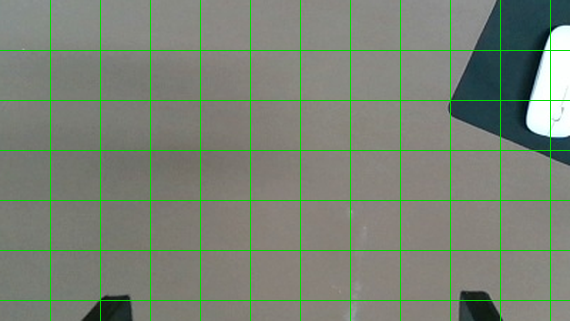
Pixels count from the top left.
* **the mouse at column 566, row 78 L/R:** right
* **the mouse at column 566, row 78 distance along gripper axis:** 14.6 inches
